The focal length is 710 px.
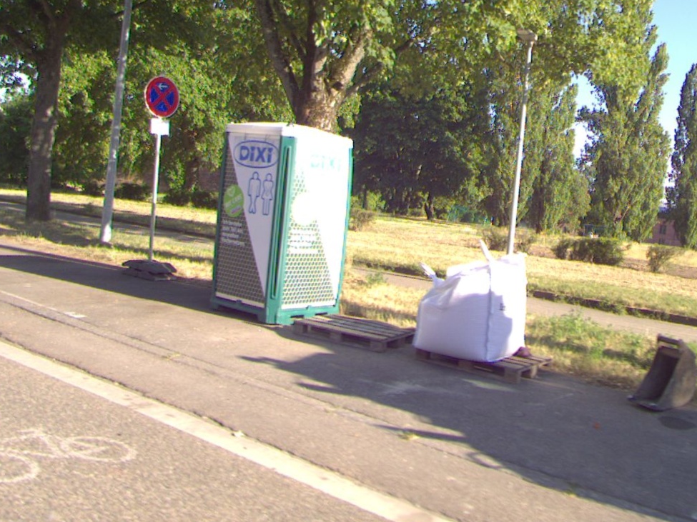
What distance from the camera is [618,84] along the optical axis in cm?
1227

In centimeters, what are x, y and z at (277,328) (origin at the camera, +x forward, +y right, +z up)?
(846, -79, -74)

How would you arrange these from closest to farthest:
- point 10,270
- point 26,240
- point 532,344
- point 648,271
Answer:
1. point 532,344
2. point 10,270
3. point 26,240
4. point 648,271

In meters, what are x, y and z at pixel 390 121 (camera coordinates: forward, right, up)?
(59.52, 3.65, 11.35)

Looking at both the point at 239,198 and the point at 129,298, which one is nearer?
the point at 239,198

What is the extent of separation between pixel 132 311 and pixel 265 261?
161 centimetres

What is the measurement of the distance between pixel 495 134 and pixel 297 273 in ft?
153

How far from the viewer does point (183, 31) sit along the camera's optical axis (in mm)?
18619

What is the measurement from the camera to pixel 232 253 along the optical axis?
8.91m

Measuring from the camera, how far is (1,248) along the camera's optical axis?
13.9m

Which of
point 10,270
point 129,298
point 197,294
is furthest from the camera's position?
point 10,270

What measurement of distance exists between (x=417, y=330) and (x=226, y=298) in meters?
2.74

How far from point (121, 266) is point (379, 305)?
16.7 feet

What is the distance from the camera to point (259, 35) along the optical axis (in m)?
12.4

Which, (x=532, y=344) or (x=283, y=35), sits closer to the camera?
(x=532, y=344)

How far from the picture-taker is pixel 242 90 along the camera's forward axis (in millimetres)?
14090

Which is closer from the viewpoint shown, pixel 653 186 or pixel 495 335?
pixel 495 335

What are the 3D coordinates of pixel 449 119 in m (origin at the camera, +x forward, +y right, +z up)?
(63.36, 9.19, 12.44)

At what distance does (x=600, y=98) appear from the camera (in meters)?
74.9

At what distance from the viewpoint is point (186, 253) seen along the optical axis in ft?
45.5

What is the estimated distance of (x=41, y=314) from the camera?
8.35 metres

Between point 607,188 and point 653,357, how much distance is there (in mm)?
70339

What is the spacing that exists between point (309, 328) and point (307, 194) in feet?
5.01
